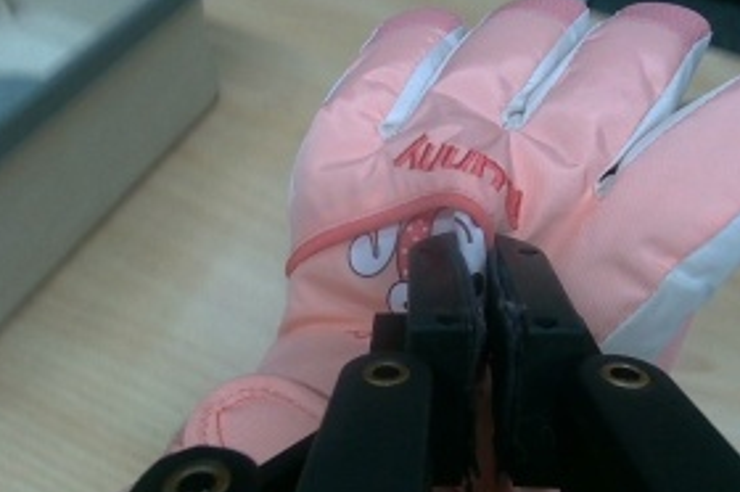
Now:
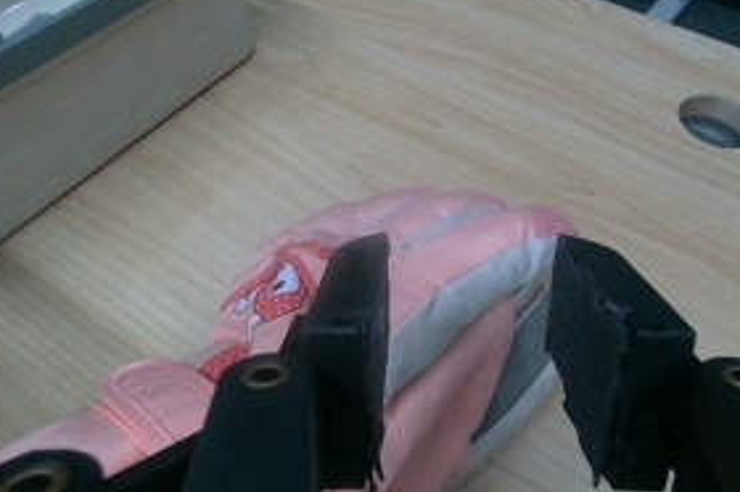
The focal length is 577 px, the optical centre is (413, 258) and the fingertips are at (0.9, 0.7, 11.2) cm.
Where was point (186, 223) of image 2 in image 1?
[185, 305]
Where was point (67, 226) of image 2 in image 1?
[46, 327]
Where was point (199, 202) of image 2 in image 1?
[195, 278]
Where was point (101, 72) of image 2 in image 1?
[71, 151]
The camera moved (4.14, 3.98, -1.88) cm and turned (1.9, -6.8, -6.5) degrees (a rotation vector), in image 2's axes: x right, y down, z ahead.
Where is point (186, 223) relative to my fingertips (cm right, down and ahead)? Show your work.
Match in image 1: (185, 305)
Lens distortion: small
With the camera's turn undone = (185, 305) rotated by (-1.9, 6.8, 6.5) degrees = (256, 301)
Disparity in y = 301 - 223 = 78 px
Pixels from centre = 301 - 258 = 43 px
Depth = (focal length * move down - pixels from centre * move ahead) / disparity = (577 * 3.98 - 43 * (-1.88)) / 78 = (2296.46 - (-80.84)) / 78 = 2377.3 / 78 = 30.5 cm
Right of the camera = (x - centre x) * depth / focal length = (186 - 413) * 30.5 / 577 = -12.0 cm
Down from the camera = (y - centre y) * depth / focal length = (223 - 258) * 30.5 / 577 = -1.9 cm
From the fingertips = (right, down, depth) - fingertips = (-12.0, -1.9, 30.5) - (0.9, 0.7, 11.2) = (-12.9, -2.6, 19.3) cm
Between the fingers? no
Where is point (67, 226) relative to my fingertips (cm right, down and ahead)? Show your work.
Match in image 1: (46, 327)
Lens distortion: small
With the camera's turn undone = (46, 327) rotated by (-1.9, 6.8, 6.5) degrees = (129, 306)
Disparity in y = 306 - 226 = 80 px
Pixels from centre = 306 - 258 = 48 px
Depth = (focal length * move down - pixels from centre * move ahead) / disparity = (577 * 3.98 - 48 * (-1.88)) / 80 = (2296.46 - (-90.24)) / 80 = 2386.7 / 80 = 29.8 cm
Right of the camera: about -18.0 cm
Down from the camera: about -1.7 cm
From the fingertips = (right, down, depth) - fingertips = (-18.0, -1.7, 29.8) - (0.9, 0.7, 11.2) = (-18.9, -2.4, 18.6) cm
Between the fingers? no
